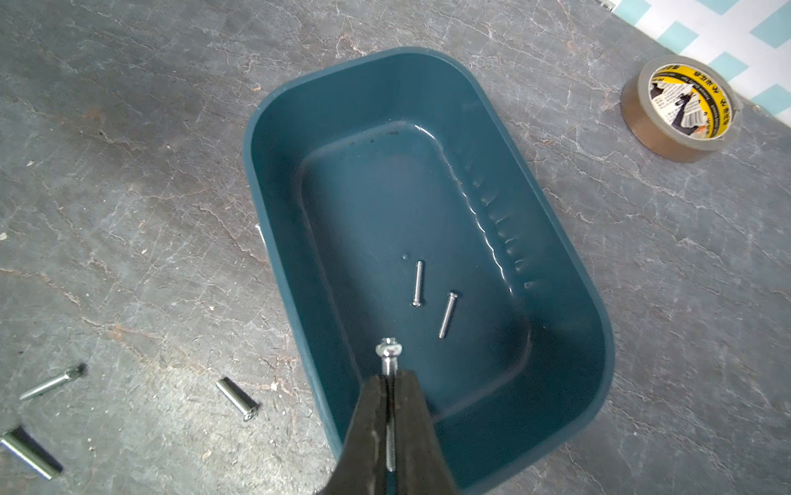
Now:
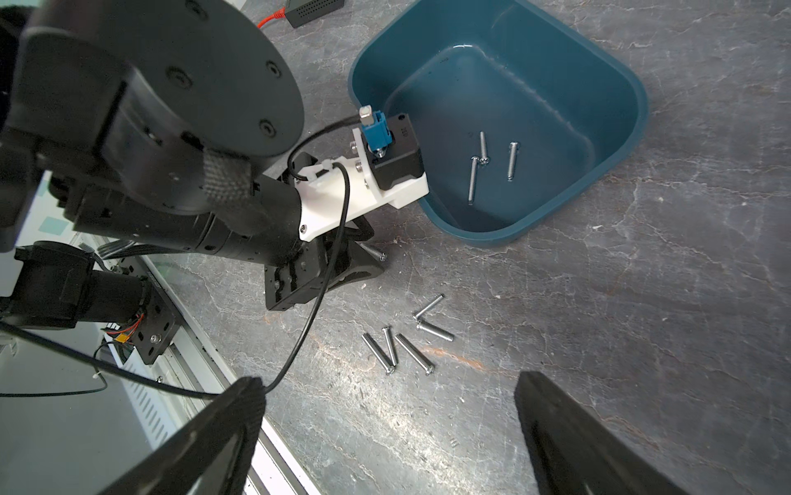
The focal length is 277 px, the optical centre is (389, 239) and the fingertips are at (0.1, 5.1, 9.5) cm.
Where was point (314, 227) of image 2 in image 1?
out of view
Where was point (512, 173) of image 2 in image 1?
[444, 334]
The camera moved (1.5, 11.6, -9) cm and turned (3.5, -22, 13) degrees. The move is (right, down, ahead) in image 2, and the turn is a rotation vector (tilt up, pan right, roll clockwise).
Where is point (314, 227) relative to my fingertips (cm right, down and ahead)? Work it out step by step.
Match in image 1: out of view, so can't triangulate
Depth by eye ~ 18.9 cm
Right of the camera = (x - centre x) * depth / focal length = (314 - 389) * 18.9 / 277 = -5.1 cm
Down from the camera = (y - centre y) * depth / focal length = (227 - 239) * 18.9 / 277 = -0.8 cm
From the fingertips = (right, down, depth) - fingertips = (-5.1, -0.8, 18.9) - (0.1, 5.1, 9.5) = (-5.2, -5.9, 9.4) cm
If I closed now, would that point be between the fingertips? no
